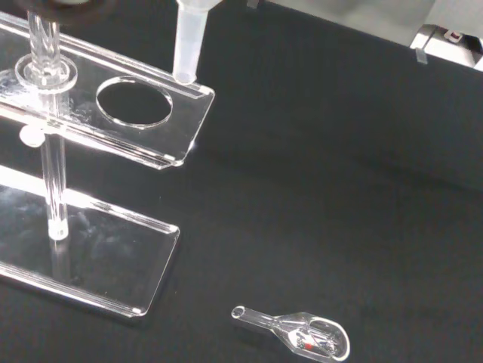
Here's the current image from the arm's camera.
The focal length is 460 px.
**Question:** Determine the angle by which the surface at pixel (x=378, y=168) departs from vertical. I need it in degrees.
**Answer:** 90

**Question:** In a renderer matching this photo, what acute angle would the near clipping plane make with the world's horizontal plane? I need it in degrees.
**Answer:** 43

